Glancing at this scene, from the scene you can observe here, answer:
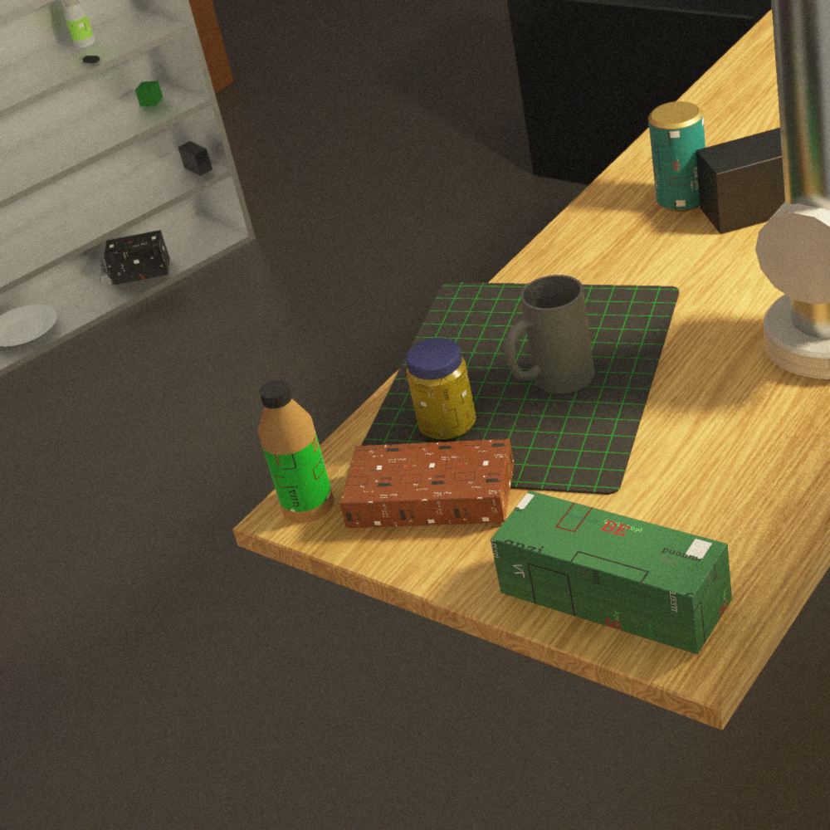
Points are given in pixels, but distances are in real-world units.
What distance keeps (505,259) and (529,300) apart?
1.553m

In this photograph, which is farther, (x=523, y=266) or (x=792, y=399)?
(x=523, y=266)

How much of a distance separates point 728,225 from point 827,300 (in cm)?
33.1

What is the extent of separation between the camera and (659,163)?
190.0cm

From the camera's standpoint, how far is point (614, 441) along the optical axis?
5.223 feet

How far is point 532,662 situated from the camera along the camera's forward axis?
7.522 feet

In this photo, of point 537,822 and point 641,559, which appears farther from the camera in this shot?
point 537,822

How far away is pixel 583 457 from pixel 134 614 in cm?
118.1

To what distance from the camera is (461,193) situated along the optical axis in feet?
11.319

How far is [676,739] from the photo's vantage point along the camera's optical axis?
2.131 m

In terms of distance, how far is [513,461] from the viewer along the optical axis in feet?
5.211

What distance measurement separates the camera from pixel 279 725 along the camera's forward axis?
228.4 cm

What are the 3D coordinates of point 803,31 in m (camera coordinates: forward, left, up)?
(1.416, -0.356, 0.351)

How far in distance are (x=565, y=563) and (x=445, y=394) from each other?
297 mm

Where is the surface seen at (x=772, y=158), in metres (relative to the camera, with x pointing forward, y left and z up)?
(1.828, -0.423, 0.304)

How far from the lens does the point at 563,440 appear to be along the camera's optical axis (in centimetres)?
160.9

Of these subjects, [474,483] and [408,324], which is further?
[408,324]
